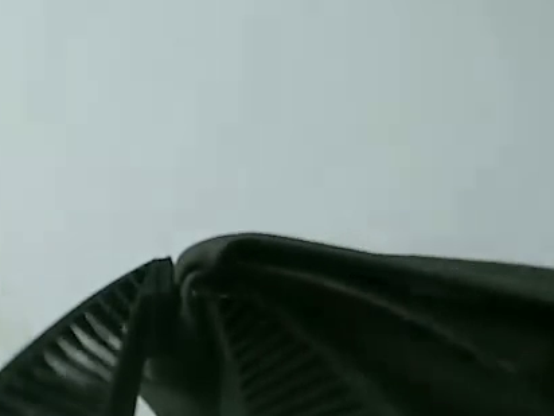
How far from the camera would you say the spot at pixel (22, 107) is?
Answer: 50.3 cm
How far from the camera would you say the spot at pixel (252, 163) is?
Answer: 46.6 cm
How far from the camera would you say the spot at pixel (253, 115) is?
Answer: 46.5 cm
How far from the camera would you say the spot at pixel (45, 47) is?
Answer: 49.7 cm
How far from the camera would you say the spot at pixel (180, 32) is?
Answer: 47.3 cm
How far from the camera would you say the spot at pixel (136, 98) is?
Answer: 48.3 cm
